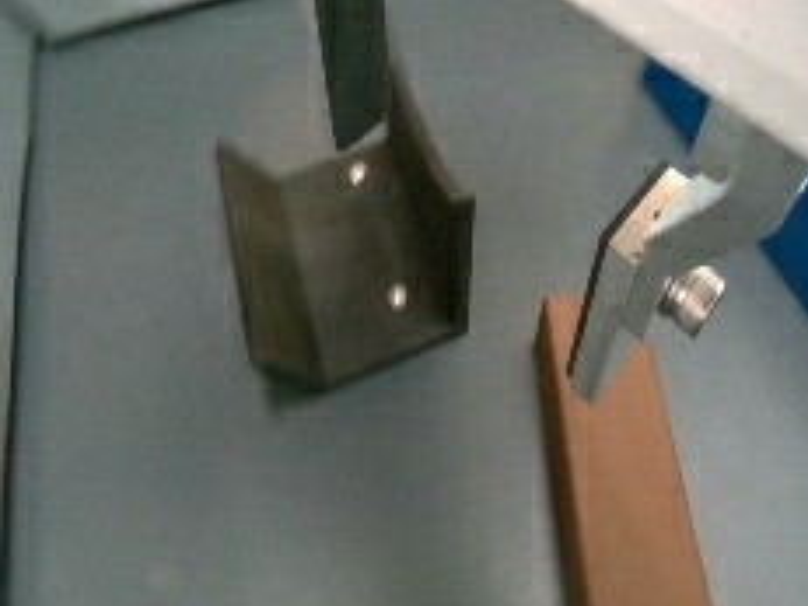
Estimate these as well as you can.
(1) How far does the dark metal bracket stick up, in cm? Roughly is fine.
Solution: ~6 cm.
